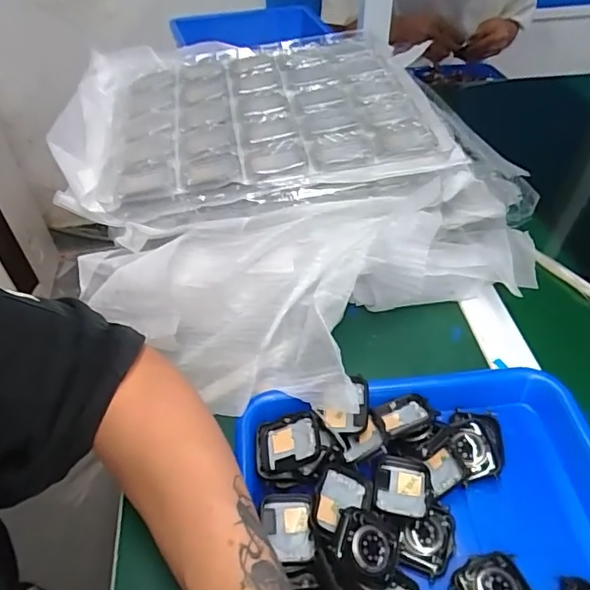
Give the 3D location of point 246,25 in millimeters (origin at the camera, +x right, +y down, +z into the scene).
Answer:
(-101, -557, 1050)

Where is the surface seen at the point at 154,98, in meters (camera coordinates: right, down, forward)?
(-0.149, -0.209, 0.540)

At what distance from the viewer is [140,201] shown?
1.356ft

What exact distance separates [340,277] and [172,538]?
0.670 ft

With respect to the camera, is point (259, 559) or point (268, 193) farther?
point (268, 193)

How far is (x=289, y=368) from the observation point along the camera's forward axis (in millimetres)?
405

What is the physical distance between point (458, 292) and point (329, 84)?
0.243 meters

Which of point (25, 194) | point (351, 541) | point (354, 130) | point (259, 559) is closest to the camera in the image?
point (259, 559)

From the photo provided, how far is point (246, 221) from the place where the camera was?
0.417 m

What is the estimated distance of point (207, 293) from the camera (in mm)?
404

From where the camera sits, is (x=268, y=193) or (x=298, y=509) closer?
(x=298, y=509)

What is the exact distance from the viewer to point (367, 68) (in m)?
0.542

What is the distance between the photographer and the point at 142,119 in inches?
19.76

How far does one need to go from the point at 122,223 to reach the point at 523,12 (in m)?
1.132

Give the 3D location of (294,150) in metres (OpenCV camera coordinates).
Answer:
(0.000, -0.123, 0.432)

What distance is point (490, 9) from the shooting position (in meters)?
1.216

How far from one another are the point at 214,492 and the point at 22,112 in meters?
1.377

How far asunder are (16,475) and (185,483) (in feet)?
0.411

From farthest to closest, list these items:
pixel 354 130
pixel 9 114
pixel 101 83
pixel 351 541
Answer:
1. pixel 9 114
2. pixel 101 83
3. pixel 354 130
4. pixel 351 541

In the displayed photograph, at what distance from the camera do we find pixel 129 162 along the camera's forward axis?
0.436 m

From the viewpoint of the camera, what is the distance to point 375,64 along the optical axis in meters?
0.545

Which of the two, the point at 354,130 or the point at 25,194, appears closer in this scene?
the point at 354,130

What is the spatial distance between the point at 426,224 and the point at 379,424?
0.568ft
